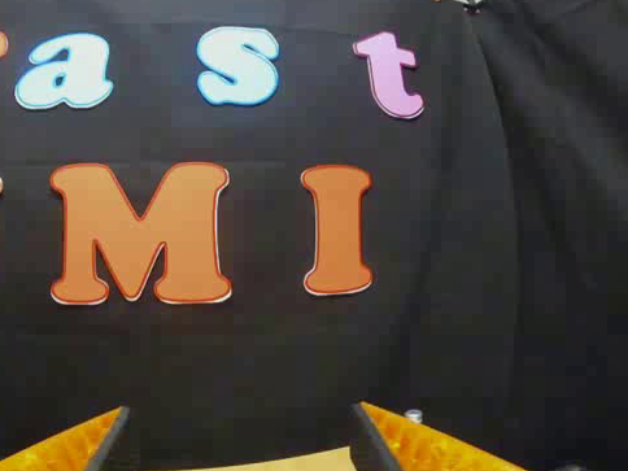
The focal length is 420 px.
Let me know the depth of the spot at pixel (52, 49).
721 mm
What's the camera depth reading for the spot at pixel (500, 410)?
964 mm
depth of the spot at pixel (208, 288)
773 mm
Straight-line distance, the spot at pixel (52, 49) to the spot at pixel (229, 328)?
792 mm
What is the true 3D distance from the spot at pixel (500, 410) to the spot at pixel (78, 121)?
1276 mm
Depth reading at the spot at pixel (104, 182)?
731 mm
The spot at pixel (91, 251) — depth?
709 mm
